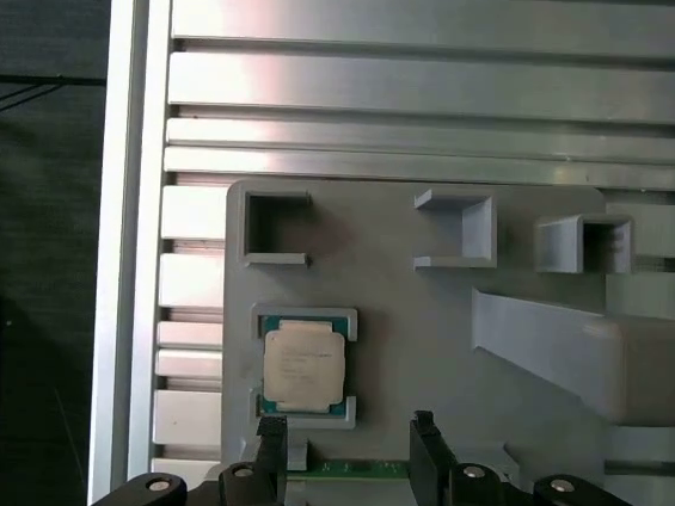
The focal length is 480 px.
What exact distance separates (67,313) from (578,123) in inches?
45.72

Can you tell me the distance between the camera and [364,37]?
278 millimetres

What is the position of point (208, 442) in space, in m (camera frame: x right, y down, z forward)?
(-0.075, 0.109, 0.271)

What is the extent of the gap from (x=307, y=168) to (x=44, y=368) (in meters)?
1.116

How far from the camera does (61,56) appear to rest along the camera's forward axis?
112.8 centimetres

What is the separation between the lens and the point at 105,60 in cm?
112.9

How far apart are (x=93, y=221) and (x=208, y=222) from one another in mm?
988

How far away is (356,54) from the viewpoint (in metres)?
0.283

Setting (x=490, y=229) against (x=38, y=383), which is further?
(x=38, y=383)

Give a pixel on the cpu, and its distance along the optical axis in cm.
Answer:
(305, 366), 25.1 cm

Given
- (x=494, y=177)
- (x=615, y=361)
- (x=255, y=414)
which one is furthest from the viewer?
(x=494, y=177)

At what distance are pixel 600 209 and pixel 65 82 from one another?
112.0 centimetres

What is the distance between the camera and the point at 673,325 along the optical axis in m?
0.134

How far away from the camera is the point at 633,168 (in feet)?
0.925

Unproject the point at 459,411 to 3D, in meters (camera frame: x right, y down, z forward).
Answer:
(0.068, 0.089, 0.270)

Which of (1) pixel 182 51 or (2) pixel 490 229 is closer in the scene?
(2) pixel 490 229

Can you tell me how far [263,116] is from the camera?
0.277 meters

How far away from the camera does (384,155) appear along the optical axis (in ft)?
0.910
